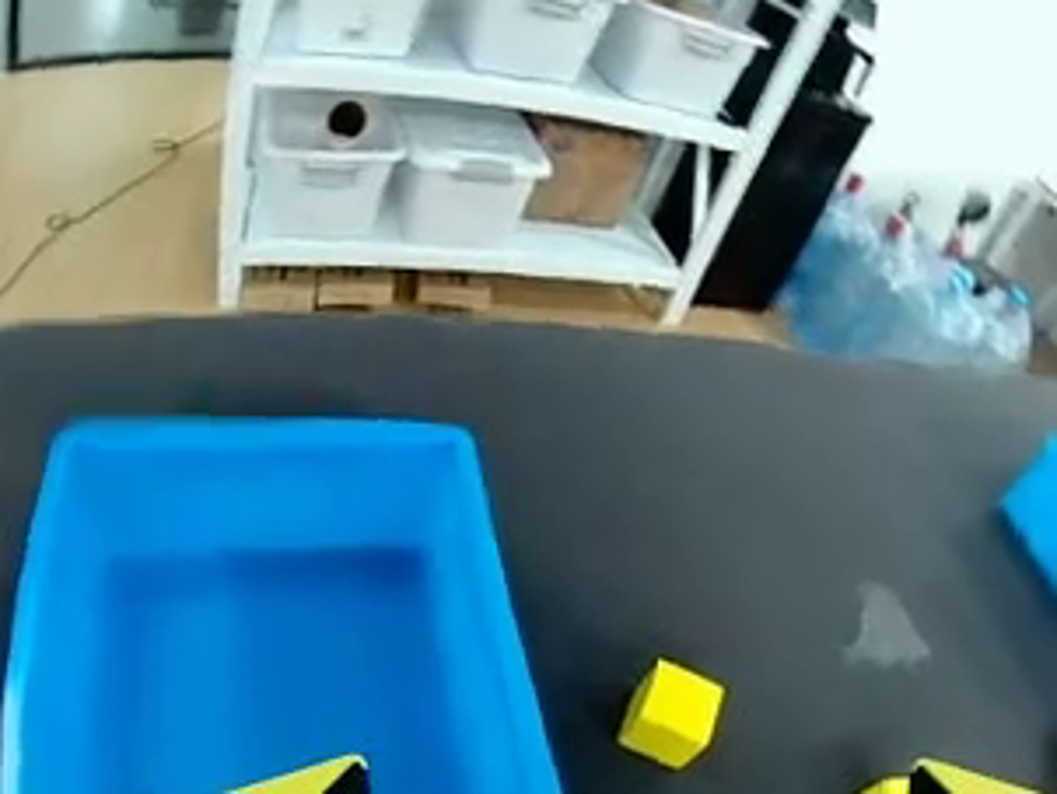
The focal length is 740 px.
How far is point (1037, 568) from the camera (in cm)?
51.0
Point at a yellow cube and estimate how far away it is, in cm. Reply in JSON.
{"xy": [666, 729], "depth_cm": 28.3}
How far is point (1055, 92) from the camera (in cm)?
219.0
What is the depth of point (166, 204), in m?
1.504
